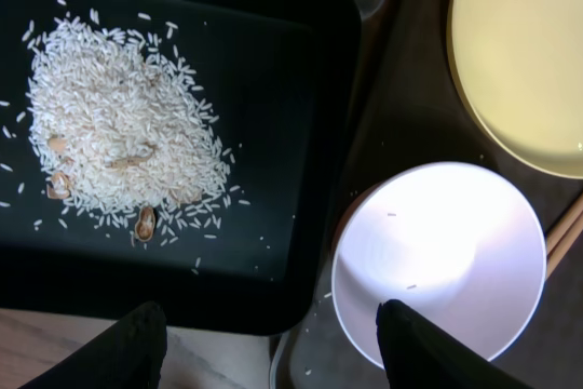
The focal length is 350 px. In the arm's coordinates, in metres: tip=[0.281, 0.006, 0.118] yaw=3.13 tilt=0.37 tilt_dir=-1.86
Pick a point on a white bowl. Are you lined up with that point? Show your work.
White bowl: pixel (441, 239)
Where the gripper would land: (246, 228)
Offset right in the picture ~ 0.127 m
Offset up in the picture ~ -0.008 m
Picture right, in the arm's axes = (cos(yaw), sin(yaw)) = (cos(3.13), sin(3.13)) = (-1.000, 0.012)
Picture up, in the arm's axes = (-sin(yaw), cos(yaw)) = (-0.012, -1.000)
Move = offset right * picture right + offset up * picture up = 0.127 * (-1.000, 0.012) + (-0.008) * (-0.012, -1.000) = (-0.127, 0.010) m
Goal = tip + move = (0.281, 0.006) + (-0.127, 0.010) = (0.154, 0.016) m
Distance to move = sqrt((-0.127)**2 + 0.010**2) = 0.127 m
Lined up (within 0.02 m)? 0.127 >= 0.02, so no
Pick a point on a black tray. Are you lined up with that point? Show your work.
Black tray: pixel (270, 52)
Where the gripper would land: (246, 228)
Offset right in the picture ~ 0.013 m
Offset up in the picture ~ 0.106 m
Picture right, in the arm's axes = (cos(yaw), sin(yaw)) = (cos(3.13), sin(3.13)) = (-1.000, 0.012)
Picture up, in the arm's axes = (-sin(yaw), cos(yaw)) = (-0.012, -1.000)
Move = offset right * picture right + offset up * picture up = 0.013 * (-1.000, 0.012) + 0.106 * (-0.012, -1.000) = (-0.014, -0.106) m
Goal = tip + move = (0.281, 0.006) + (-0.014, -0.106) = (0.267, -0.100) m
Distance to move = sqrt((-0.014)**2 + (-0.106)**2) = 0.107 m
Lined up (within 0.02 m)? 0.107 >= 0.02, so no
